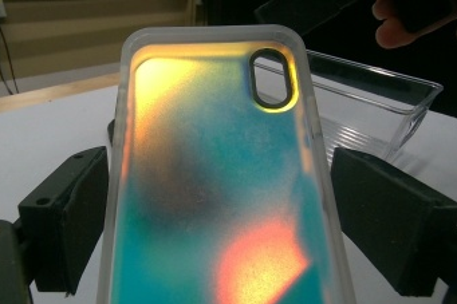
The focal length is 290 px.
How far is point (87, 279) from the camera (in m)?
0.18
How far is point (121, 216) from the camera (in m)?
0.08
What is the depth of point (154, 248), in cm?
7.9
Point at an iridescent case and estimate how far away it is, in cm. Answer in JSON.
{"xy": [223, 251], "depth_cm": 7.9}
